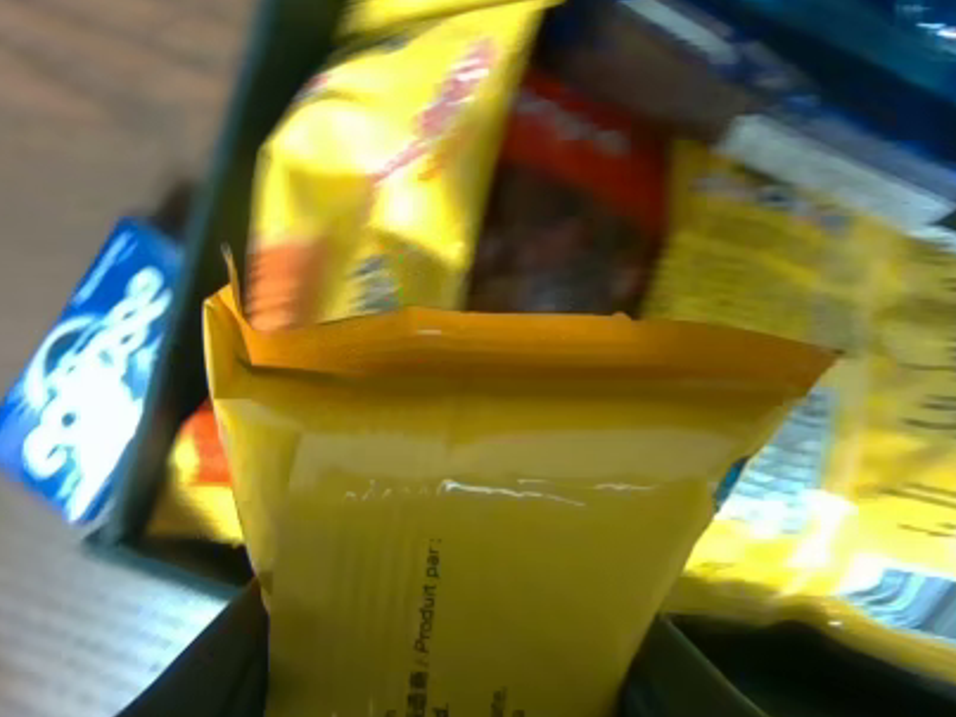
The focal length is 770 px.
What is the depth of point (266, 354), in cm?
7.8
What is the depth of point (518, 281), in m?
0.168
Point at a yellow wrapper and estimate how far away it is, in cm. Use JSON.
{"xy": [859, 542], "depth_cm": 15.1}
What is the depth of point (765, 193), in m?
0.161
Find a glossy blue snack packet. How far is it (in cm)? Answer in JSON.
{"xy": [58, 430], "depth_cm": 20.0}
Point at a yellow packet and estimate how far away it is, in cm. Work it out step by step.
Location: (375, 165)
Edges: (298, 100), (491, 165)
Size in pixels = sqrt((491 - 298)^2 + (165 - 100)^2) = 204 px
Real size ≈ 3.9 cm
Distance from the camera = focal length * real size / size in pixels = 770 * 3.9 / 204 = 14.7 cm
